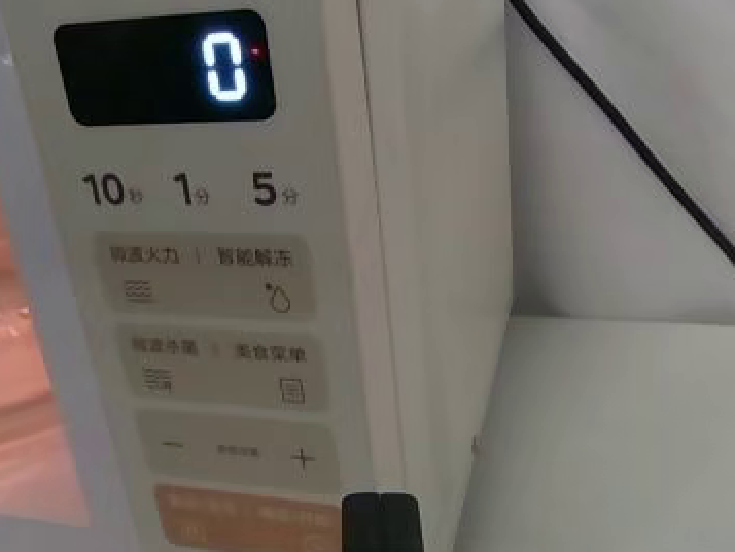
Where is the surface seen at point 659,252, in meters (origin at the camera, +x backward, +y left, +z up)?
(-0.478, -0.171, 0.014)

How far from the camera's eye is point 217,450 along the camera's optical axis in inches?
8.80

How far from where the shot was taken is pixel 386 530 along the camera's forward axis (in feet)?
0.519

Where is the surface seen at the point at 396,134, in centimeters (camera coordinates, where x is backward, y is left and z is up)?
(-19.9, -0.7, 3.5)

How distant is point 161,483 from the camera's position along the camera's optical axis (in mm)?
235

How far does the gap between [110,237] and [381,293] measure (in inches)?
2.75

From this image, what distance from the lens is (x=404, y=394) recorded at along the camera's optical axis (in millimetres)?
221

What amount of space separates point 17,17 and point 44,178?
4.0 cm

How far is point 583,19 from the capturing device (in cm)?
42.8

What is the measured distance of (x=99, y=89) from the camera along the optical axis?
0.185 metres

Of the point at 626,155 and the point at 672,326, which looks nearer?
the point at 626,155

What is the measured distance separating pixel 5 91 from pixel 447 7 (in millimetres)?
151

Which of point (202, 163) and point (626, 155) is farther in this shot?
point (626, 155)

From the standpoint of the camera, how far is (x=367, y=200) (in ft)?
0.616

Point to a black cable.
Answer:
(653, 163)

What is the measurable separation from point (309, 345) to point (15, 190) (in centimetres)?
8.6

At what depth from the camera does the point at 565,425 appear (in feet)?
1.346
